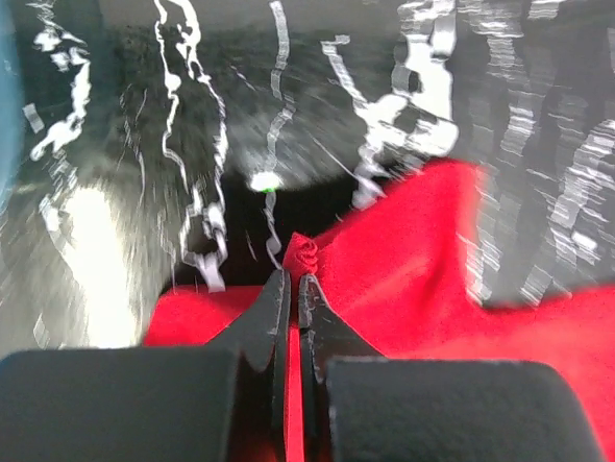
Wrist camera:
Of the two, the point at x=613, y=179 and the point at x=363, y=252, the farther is the point at x=613, y=179.
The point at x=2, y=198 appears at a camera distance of 183 millimeters.
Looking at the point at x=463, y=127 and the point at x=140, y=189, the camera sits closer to the point at x=140, y=189.
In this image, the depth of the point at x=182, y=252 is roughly 215 millimeters.
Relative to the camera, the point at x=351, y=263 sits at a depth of 222 millimeters.
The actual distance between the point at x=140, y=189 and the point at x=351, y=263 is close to 116 millimeters.
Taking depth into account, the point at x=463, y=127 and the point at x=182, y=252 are 175 millimeters apart.
